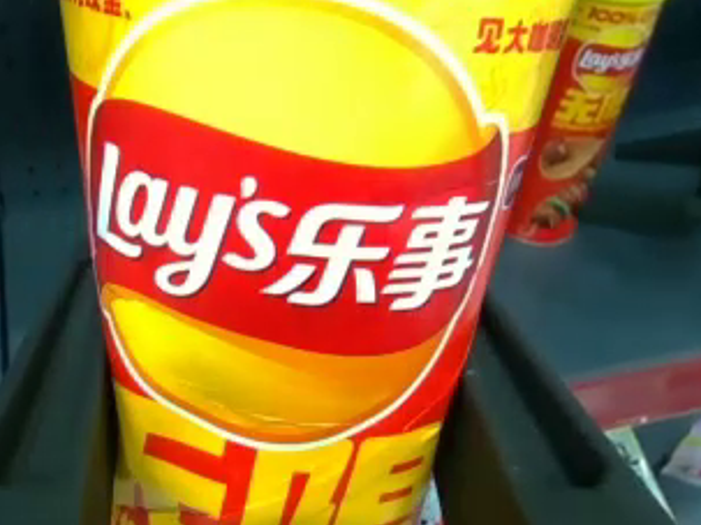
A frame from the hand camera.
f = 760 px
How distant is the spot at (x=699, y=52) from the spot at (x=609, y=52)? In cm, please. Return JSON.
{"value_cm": 32.5}

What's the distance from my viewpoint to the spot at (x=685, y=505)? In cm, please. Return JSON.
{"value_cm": 97.5}

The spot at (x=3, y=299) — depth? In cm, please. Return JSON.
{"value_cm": 53.7}

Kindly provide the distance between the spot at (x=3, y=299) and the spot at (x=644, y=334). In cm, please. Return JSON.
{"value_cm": 46.1}

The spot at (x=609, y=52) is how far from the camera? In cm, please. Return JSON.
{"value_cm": 55.8}

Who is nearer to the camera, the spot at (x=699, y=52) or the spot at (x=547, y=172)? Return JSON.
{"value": "spot at (x=547, y=172)"}

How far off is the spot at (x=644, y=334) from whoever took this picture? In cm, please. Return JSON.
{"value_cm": 56.9}

